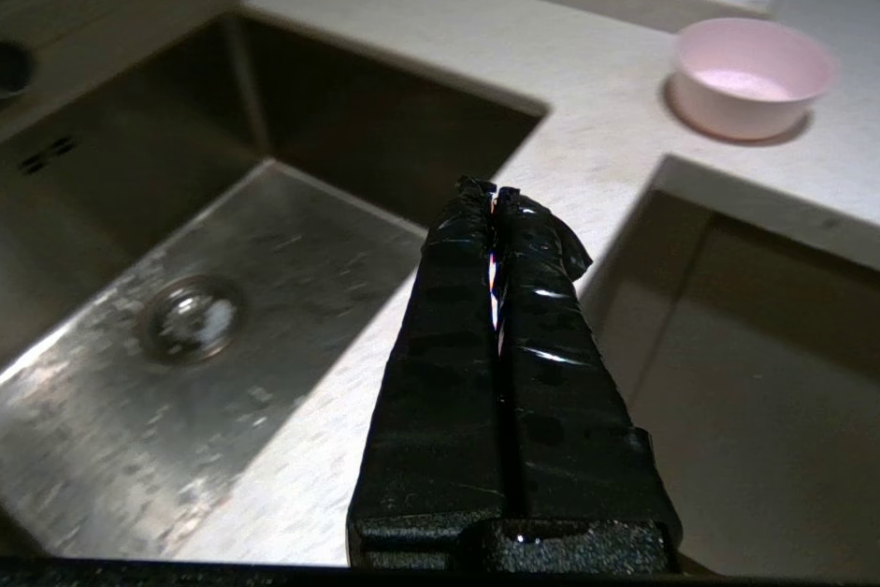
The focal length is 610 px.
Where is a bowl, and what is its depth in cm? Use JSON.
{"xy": [753, 75], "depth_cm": 53.6}
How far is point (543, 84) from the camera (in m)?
0.54
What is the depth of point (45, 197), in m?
0.57
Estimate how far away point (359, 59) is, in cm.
60.9
